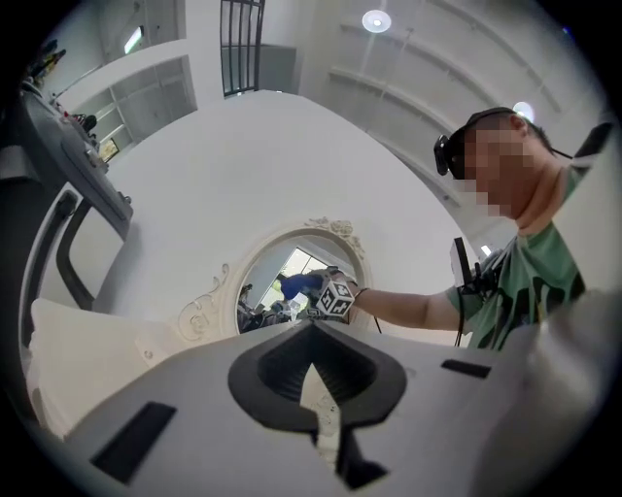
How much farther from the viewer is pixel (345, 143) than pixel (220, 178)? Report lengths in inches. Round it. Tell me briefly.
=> Around 18 in, I think.
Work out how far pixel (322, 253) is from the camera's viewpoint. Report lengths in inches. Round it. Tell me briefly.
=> It's 26 in away.
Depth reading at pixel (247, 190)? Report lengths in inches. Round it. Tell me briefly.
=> Maybe 27 in.
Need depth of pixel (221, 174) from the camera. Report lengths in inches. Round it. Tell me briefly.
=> Depth: 28 in.
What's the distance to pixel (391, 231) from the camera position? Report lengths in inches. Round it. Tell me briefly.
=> I'd say 30 in.
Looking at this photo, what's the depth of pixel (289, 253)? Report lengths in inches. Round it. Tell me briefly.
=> The depth is 24 in.
